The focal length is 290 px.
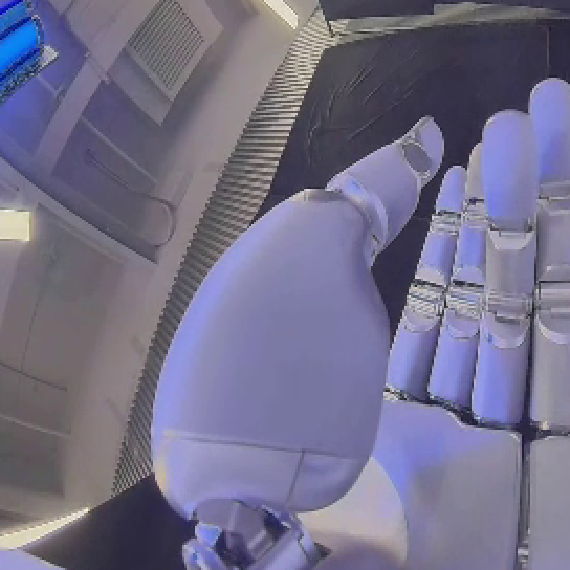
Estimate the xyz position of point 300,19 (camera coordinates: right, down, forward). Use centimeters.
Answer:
(1.9, -134.0, 151.8)

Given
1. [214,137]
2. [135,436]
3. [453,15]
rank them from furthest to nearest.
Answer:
[214,137] → [135,436] → [453,15]

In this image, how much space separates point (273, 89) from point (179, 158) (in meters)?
0.602

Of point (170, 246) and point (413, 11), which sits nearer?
point (413, 11)

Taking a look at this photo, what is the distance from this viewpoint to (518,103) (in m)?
0.576

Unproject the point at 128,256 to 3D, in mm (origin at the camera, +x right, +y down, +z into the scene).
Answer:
(-825, -93, 1433)

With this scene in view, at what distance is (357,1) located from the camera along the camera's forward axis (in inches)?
38.69

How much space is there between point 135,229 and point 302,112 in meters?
1.043

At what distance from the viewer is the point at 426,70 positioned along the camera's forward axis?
816 mm

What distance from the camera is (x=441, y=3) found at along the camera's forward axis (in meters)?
0.812

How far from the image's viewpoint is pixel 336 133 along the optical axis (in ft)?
3.208

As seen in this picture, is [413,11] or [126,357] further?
[126,357]

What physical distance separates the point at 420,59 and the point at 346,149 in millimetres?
420

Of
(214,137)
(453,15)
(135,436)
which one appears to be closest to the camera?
(453,15)

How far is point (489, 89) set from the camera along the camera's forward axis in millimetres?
649

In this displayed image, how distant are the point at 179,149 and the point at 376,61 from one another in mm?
1117

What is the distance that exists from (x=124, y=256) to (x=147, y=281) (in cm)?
16.6

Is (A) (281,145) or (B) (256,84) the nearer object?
(A) (281,145)

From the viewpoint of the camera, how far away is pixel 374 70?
96.6cm

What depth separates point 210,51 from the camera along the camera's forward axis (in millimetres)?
1570

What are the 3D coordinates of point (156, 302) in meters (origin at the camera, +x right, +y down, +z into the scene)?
(-0.633, 0.080, 1.374)

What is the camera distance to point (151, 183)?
5.048ft

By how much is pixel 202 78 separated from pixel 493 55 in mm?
1583
